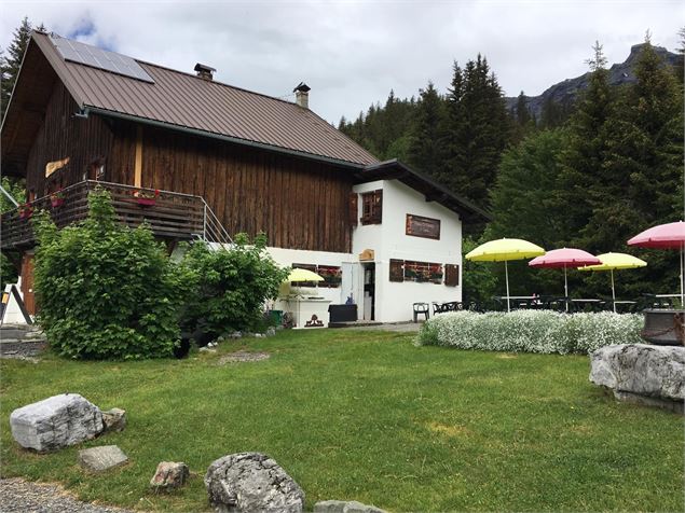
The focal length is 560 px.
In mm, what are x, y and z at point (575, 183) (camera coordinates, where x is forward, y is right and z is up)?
(24812, 10409, 3253)

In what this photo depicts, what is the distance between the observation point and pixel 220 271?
538 inches

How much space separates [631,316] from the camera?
998cm

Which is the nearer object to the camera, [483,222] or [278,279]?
[278,279]

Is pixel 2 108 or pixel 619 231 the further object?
pixel 2 108

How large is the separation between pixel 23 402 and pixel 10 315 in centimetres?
1355

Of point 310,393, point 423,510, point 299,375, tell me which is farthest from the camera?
point 299,375

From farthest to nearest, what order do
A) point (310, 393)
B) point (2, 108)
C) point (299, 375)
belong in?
point (2, 108), point (299, 375), point (310, 393)

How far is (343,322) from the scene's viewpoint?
18859mm

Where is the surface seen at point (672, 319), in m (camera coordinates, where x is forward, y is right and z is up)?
(7.39, 4.39, -0.84)

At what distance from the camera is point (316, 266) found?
1977 centimetres

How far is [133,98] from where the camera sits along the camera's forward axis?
16.6m

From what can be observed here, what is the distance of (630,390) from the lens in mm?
6055

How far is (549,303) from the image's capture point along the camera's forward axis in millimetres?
15508

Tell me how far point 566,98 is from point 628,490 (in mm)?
80845

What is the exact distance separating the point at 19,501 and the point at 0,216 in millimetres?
19081

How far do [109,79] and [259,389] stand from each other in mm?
13709

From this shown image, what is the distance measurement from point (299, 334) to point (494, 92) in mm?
36794

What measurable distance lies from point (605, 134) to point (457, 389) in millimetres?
20567

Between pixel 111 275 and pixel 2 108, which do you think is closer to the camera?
pixel 111 275

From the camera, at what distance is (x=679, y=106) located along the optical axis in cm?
2191

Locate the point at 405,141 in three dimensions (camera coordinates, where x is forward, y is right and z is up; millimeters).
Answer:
(49594, 5587, 10258)

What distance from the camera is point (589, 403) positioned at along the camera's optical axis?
6215 millimetres
